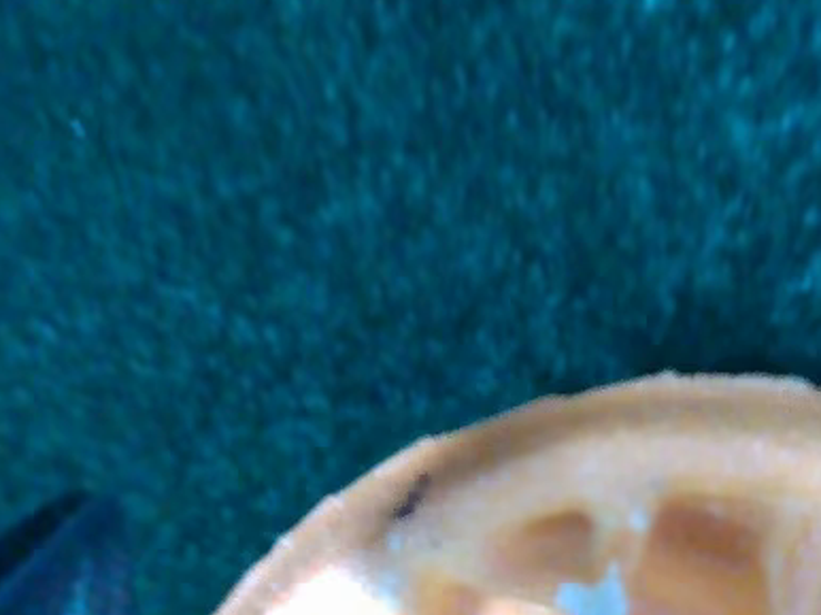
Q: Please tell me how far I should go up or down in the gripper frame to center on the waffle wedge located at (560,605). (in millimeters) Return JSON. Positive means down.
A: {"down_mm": 23}
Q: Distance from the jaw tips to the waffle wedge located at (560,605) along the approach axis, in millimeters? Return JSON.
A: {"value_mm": 23}
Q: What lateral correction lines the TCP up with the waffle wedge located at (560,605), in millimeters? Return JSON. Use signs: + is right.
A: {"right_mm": -4}
